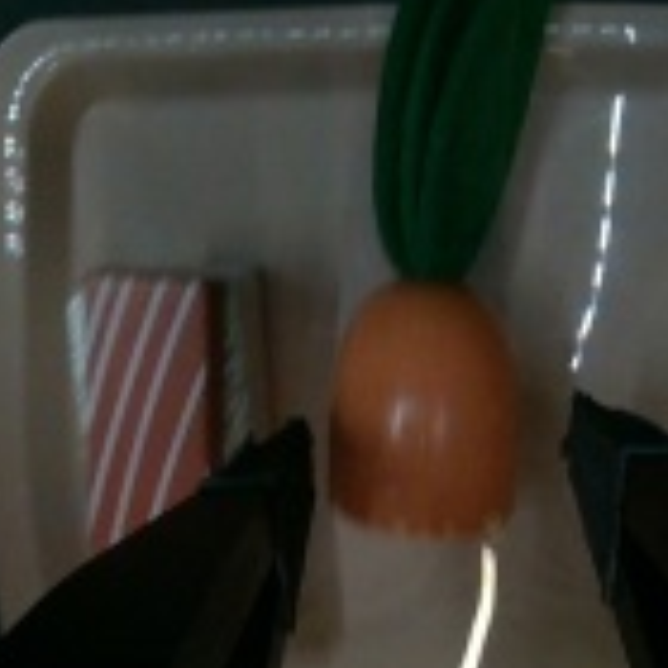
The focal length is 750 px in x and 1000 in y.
In the real scene, the spot at pixel <345, 603> and the spot at pixel <355, 183> are separated by 8.6 cm, point to point.
The camera is separated from the spot at pixel <341, 188> by 19.4 cm.
The range from the camera to the spot at pixel <355, 183> is 19.3 cm.
Seen from the camera, the spot at pixel <656, 131> lies at a depth of 18.0 cm.
The camera sees the spot at pixel <541, 159> at a depth of 18.6 cm.
From where the picture was taken, the spot at pixel <198, 226> is about 20.2 cm away.
